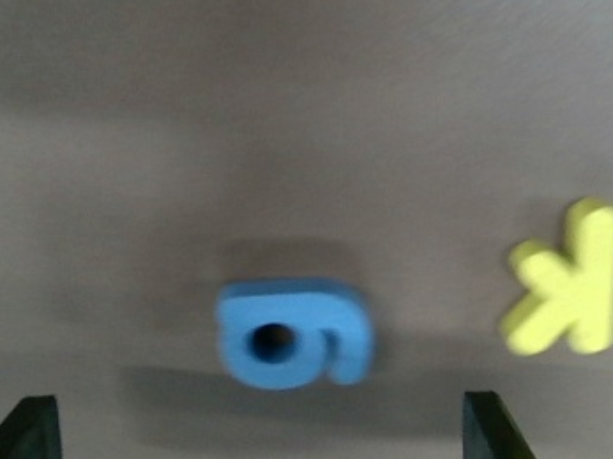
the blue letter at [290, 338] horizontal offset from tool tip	7 millimetres to the right
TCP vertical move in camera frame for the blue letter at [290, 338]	up
